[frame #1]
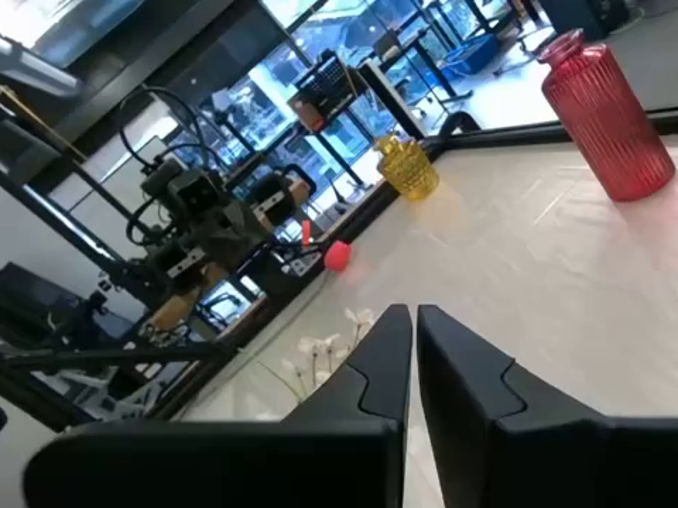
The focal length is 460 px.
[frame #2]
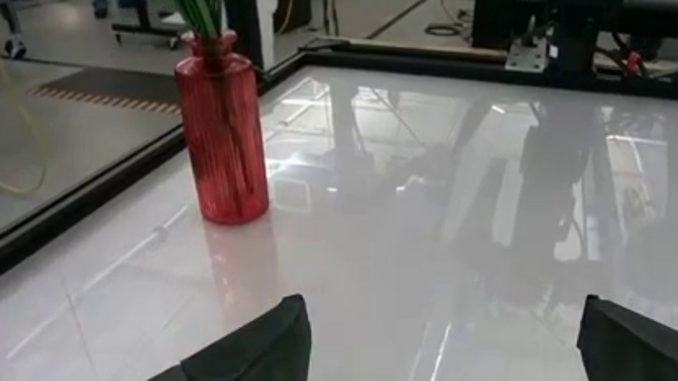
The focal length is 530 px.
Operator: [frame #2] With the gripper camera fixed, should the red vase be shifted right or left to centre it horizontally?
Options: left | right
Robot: right
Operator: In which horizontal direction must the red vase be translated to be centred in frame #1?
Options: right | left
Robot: left
